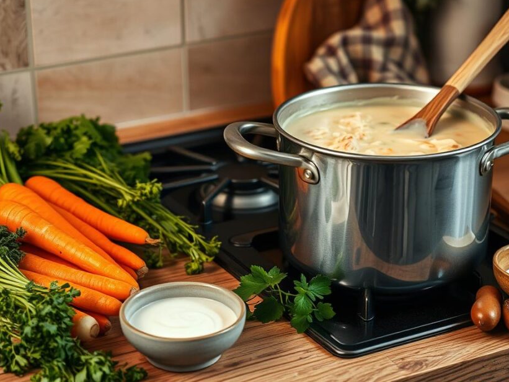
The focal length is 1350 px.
Q: Planning a pinch grasp: is the stainless steel pot at x=382, y=198 narrower than the 63 cm finger gap?
A: Yes.
Q: Let's figure out how wide the ceramic bowl at x=183, y=347 is.
A: I'd say 12 cm.
Q: camera to the stainless steel pot at x=382, y=198 distance pls
A: Roughly 139 cm.
